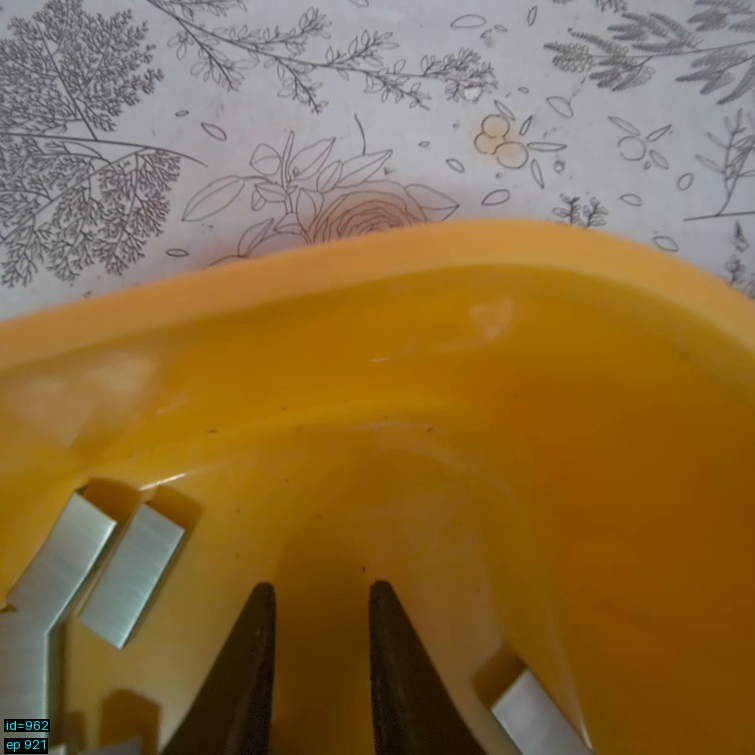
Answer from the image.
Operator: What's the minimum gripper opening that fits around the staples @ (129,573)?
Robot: 12 mm.
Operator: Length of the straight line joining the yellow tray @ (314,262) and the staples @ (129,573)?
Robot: 85 mm.
